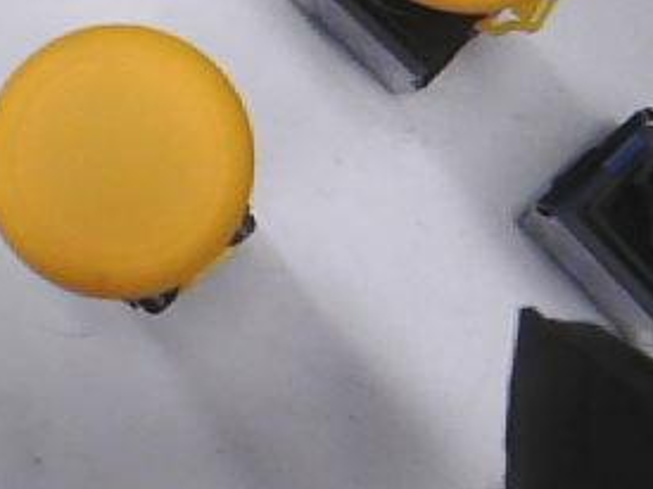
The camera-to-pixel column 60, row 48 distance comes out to 15.7cm.
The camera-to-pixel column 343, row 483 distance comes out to 23.4cm.
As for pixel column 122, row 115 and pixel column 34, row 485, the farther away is pixel column 34, row 485.
